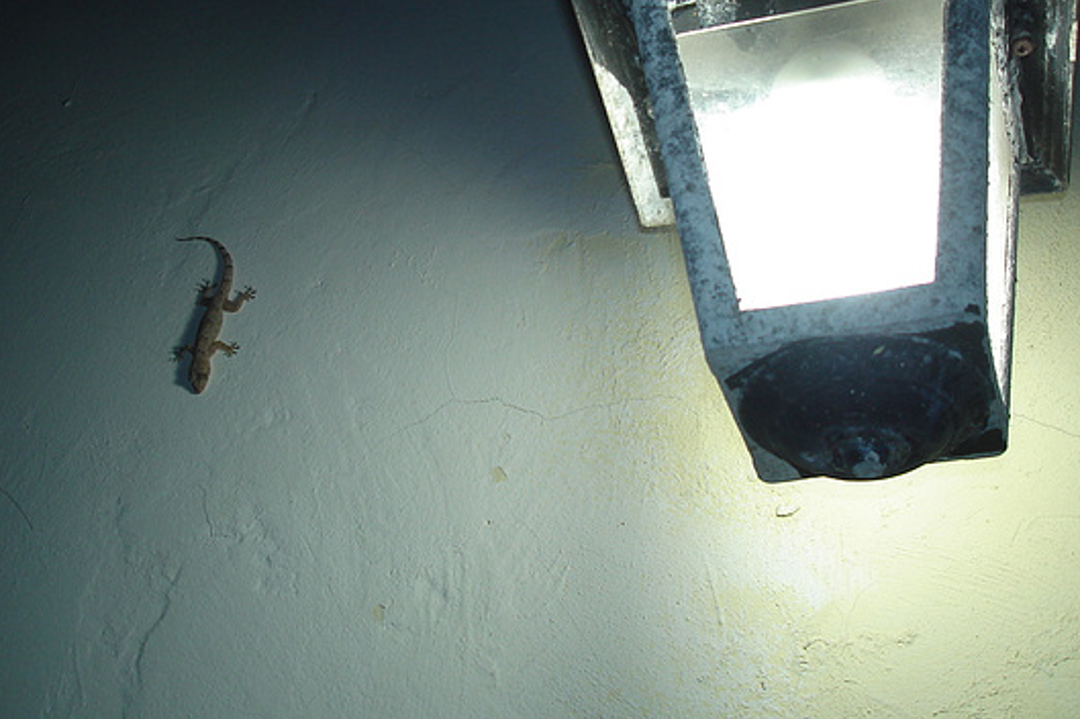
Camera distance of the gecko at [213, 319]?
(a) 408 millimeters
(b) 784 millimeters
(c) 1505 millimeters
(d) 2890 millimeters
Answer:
b
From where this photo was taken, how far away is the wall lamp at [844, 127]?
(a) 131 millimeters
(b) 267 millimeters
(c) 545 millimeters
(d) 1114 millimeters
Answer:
c
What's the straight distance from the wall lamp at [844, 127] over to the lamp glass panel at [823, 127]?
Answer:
9 millimeters
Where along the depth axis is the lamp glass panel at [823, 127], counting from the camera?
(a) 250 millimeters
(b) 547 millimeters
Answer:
b
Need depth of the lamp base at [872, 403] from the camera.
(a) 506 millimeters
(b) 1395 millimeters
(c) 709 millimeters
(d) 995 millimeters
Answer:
a
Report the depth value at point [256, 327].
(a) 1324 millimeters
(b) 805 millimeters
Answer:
b
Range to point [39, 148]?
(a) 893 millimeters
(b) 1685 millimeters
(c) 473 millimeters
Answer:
a
